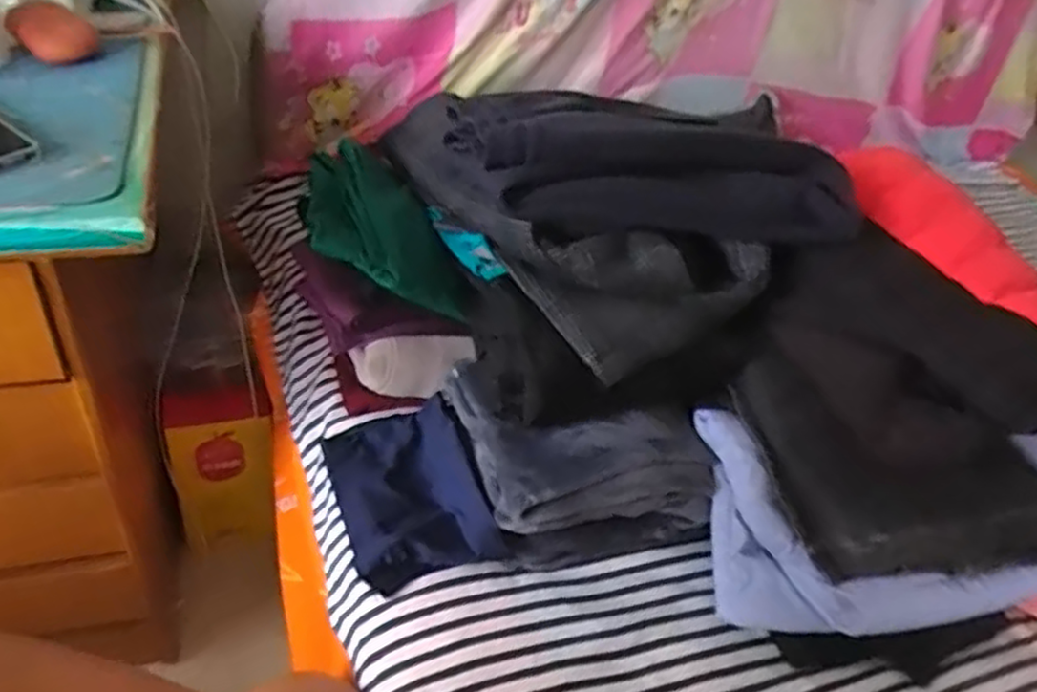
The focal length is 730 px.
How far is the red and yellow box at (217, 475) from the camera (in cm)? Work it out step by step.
Edges: (205, 389), (204, 546)
Actual size ~ 23.3 cm
Size in the image = sqrt((205 - 204)**2 + (546 - 389)**2) = 157 px
Distance from the camera = focal length * actual size / size in the image = 730 * 23.3 / 157 = 108.3 cm
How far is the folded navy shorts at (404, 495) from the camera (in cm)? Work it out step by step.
Edges: (381, 417), (437, 570)
Actual size ~ 16.8 cm
Size in the image = sqrt((437 - 381)**2 + (570 - 417)**2) = 163 px
Distance from the camera = focal length * actual size / size in the image = 730 * 16.8 / 163 = 75.2 cm
